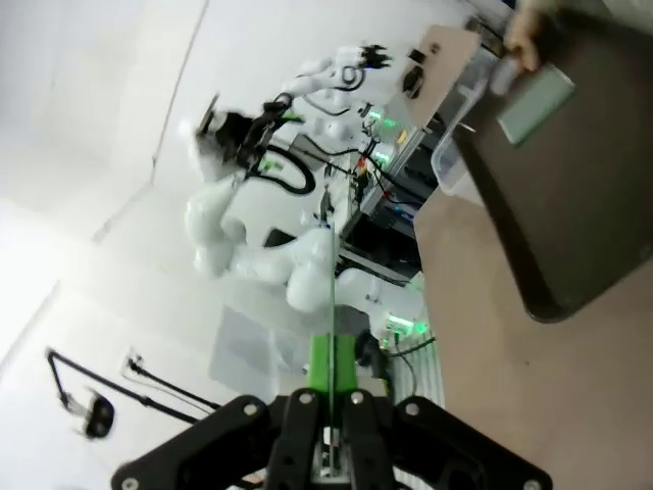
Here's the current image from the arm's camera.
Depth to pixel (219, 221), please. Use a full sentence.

Along the camera's viewing axis, pixel (219, 221) is 100.5cm out.

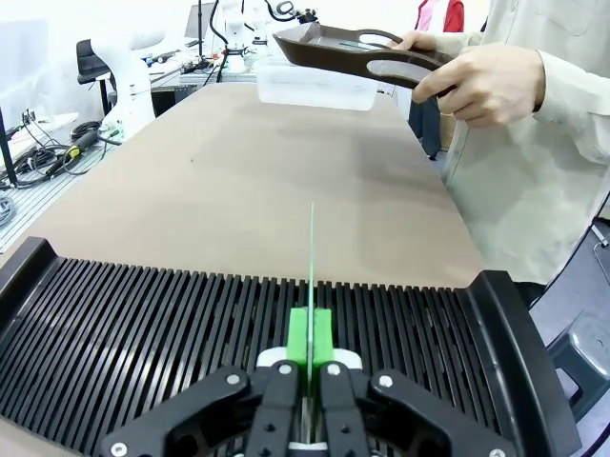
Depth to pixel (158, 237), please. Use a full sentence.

Along the camera's viewing axis, pixel (158, 237) is 36.3cm out.

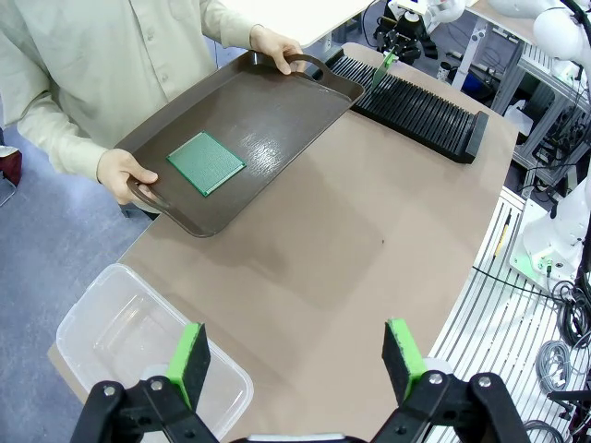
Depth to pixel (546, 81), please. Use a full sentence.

Along the camera's viewing axis, pixel (546, 81) is 119.1cm out.

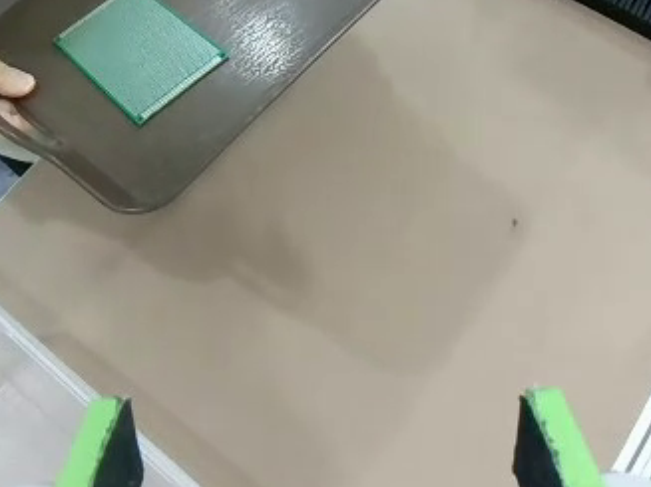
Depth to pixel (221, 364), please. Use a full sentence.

Along the camera's viewing axis, pixel (221, 364) is 58.9cm out.

